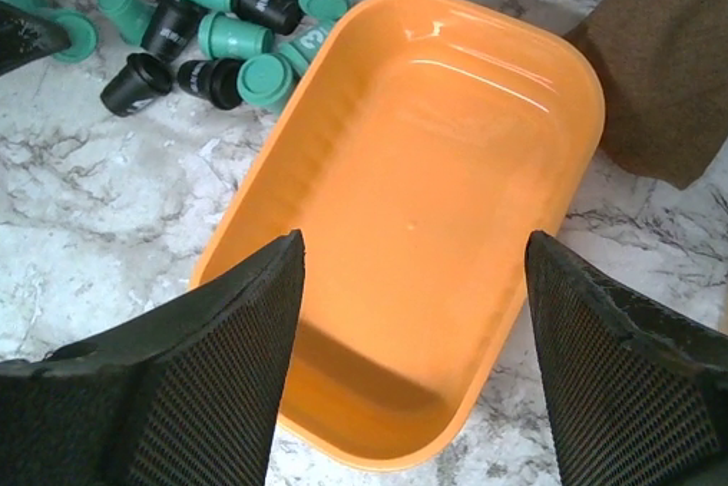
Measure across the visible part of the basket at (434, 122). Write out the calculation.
Physical size ≈ 24.1 cm
Opposite edges: (286, 427), (502, 14)
Size in the image = √((502 - 286)² + (427 - 14)²) = 466 px
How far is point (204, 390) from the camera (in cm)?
7.9
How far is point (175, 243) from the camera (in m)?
0.382
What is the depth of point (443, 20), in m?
0.334
